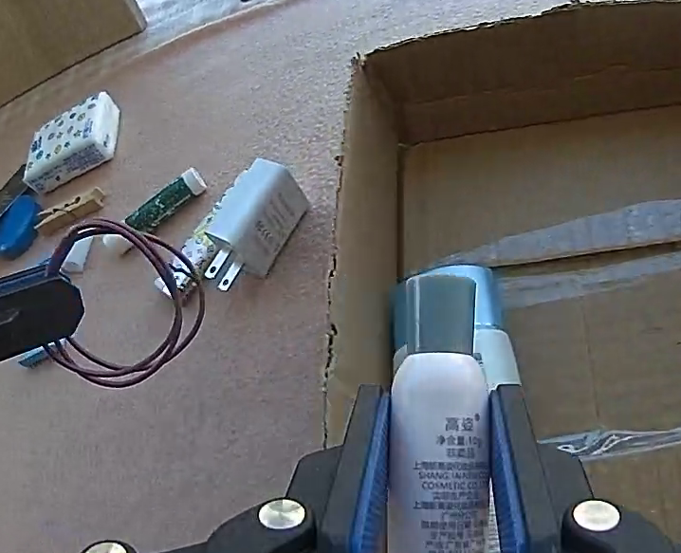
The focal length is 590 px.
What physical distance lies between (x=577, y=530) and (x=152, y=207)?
12.05 inches

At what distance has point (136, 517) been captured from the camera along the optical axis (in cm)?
25.8

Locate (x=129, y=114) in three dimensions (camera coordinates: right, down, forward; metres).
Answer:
(-0.165, -0.121, 0.418)

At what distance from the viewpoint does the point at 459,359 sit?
11.6 cm

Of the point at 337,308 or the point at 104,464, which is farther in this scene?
the point at 104,464

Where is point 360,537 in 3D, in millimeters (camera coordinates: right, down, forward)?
(2, 37, 78)

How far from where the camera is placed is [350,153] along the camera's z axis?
22.7 cm

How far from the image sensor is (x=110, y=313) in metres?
0.326

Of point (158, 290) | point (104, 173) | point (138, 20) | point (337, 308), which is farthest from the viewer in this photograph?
point (138, 20)

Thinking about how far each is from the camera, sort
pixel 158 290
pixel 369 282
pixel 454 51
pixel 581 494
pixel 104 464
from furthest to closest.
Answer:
pixel 158 290, pixel 104 464, pixel 454 51, pixel 369 282, pixel 581 494

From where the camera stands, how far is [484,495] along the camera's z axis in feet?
0.362

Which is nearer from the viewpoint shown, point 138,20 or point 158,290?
point 158,290

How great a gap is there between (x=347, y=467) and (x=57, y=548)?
0.852ft

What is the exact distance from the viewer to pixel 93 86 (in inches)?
18.29

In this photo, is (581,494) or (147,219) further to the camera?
(147,219)

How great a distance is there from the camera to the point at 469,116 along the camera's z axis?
274mm

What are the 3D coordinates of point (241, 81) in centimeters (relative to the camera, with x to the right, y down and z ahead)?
(-7.1, -13.2, 38.3)

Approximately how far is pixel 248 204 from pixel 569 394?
16.6 centimetres

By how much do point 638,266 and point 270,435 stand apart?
175mm

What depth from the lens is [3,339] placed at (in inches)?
5.79

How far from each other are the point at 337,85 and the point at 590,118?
0.155 meters

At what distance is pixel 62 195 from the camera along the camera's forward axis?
401 mm

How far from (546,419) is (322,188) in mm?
167
